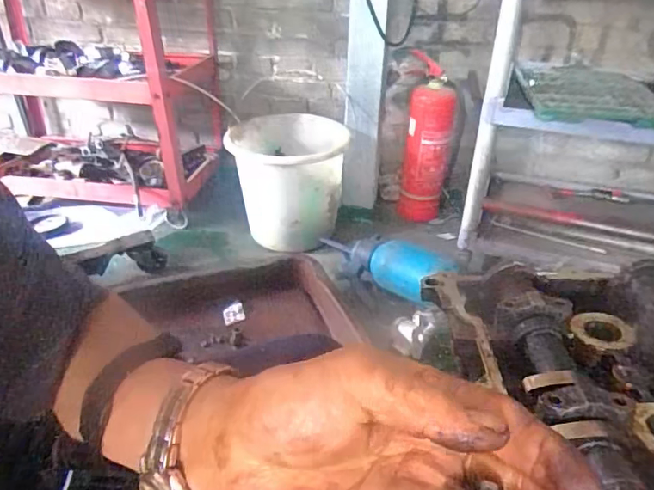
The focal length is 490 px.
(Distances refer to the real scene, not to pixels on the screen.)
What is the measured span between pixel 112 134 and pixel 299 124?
0.741m

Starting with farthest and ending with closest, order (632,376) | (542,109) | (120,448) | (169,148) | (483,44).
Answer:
(483,44) → (169,148) → (542,109) → (632,376) → (120,448)

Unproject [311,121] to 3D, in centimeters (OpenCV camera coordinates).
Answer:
(-4.3, -35.4, 140.3)

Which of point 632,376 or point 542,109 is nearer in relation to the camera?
point 632,376

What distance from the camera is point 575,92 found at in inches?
42.29

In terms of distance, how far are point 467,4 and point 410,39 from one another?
177 millimetres

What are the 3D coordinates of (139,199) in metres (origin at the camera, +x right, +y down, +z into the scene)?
(-0.523, -0.129, 1.378)

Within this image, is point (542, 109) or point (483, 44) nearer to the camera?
point (542, 109)

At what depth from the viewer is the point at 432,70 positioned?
1.352m

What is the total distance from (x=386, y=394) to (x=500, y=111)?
0.989 metres

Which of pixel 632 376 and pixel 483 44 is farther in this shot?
pixel 483 44

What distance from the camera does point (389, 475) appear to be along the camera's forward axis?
194mm

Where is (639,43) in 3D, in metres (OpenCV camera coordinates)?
(0.846, -0.546, 1.310)

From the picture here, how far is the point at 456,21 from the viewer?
137.8cm

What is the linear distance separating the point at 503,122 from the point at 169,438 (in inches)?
39.59

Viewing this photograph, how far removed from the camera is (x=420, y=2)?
1.357 m

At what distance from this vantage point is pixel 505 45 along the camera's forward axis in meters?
1.056

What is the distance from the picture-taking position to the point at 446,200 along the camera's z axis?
1468 millimetres

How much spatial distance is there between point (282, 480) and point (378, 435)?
4.0 cm

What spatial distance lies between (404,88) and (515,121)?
500 mm

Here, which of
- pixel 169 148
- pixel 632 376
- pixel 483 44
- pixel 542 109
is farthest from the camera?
pixel 483 44

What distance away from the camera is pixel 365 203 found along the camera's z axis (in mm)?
1496

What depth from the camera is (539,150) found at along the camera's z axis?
1544 mm
